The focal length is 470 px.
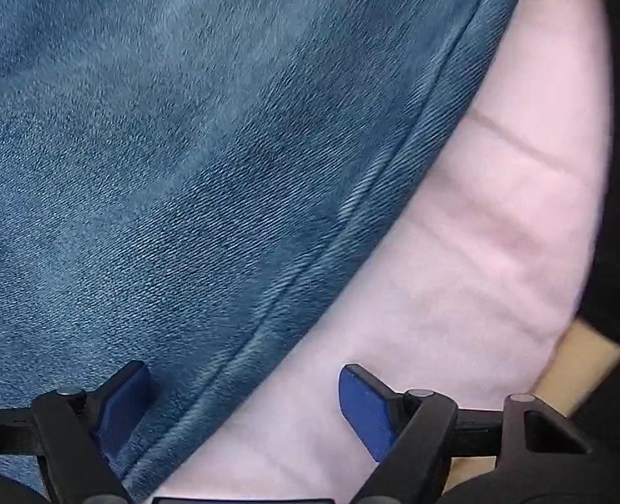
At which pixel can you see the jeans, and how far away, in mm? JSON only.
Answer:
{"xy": [178, 107], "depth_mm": 176}

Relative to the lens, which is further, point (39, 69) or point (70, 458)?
point (39, 69)

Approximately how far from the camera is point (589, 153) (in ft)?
0.47

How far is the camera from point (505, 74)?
0.15 metres

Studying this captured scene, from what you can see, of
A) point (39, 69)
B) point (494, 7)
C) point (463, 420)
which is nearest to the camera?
point (463, 420)

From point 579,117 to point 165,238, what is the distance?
0.16 m

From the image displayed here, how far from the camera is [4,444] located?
0.08 metres

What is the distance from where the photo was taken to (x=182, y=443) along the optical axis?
6.18 inches

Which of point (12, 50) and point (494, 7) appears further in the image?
point (12, 50)

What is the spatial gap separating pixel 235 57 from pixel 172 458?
15.5cm

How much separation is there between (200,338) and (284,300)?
3.5 cm

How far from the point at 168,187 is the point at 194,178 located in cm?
1.2

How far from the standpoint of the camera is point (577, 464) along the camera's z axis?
6.8 cm

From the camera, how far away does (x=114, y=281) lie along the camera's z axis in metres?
0.17

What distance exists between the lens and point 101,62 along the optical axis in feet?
0.62

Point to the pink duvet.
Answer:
(479, 243)

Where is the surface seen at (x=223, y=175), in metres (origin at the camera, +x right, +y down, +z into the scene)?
(-0.030, -0.027, 0.163)

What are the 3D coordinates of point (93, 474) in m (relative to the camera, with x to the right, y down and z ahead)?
(-0.035, 0.037, 0.066)

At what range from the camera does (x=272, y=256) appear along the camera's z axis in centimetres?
15.9
